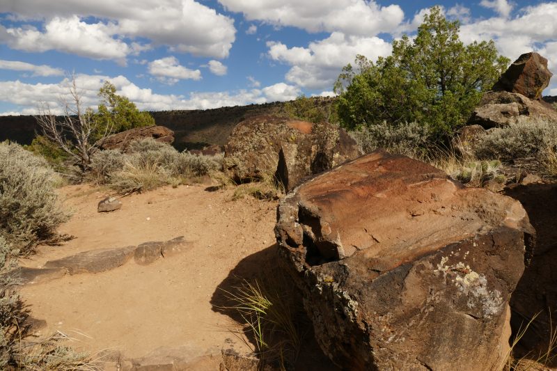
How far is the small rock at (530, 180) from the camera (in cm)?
437.1
